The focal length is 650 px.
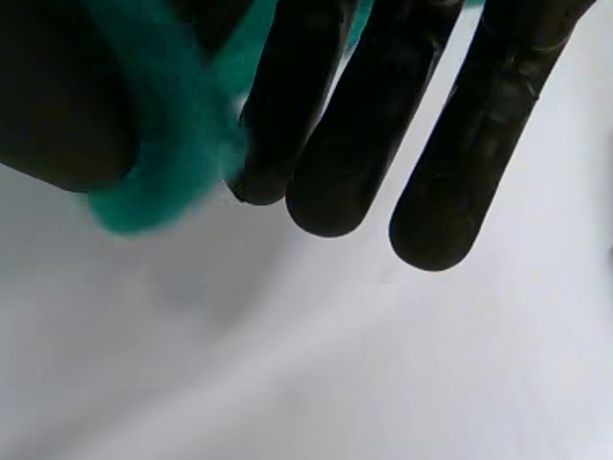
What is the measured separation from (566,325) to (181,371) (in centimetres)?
18.7

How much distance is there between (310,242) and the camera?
221 mm

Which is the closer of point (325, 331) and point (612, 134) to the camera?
point (325, 331)

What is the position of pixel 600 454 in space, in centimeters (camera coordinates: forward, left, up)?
(29.7, -13.1, -10.0)

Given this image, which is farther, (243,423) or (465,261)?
(465,261)

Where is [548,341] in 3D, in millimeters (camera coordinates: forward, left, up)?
(287, -104, -48)

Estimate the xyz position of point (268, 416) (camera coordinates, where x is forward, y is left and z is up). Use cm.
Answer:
(20.1, 1.2, -5.9)

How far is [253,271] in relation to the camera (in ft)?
0.675

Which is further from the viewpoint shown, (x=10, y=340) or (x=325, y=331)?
(x=325, y=331)

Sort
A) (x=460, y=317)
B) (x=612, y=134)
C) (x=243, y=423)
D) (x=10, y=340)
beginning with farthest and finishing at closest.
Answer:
1. (x=612, y=134)
2. (x=460, y=317)
3. (x=243, y=423)
4. (x=10, y=340)

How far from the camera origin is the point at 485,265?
0.889 ft

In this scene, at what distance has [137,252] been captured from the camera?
184mm

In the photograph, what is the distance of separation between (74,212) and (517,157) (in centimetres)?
19.9

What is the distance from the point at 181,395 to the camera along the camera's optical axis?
18.5 cm

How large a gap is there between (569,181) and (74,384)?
0.800ft

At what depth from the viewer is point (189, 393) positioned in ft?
0.613

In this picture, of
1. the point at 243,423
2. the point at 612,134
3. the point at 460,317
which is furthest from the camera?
the point at 612,134

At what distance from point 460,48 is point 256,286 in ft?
0.479

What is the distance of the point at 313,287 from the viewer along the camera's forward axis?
0.718 ft

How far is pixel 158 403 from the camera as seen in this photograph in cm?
18.1

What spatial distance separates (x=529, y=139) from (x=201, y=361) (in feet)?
0.618

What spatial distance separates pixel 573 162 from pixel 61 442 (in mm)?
259

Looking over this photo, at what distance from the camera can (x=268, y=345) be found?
0.205 metres
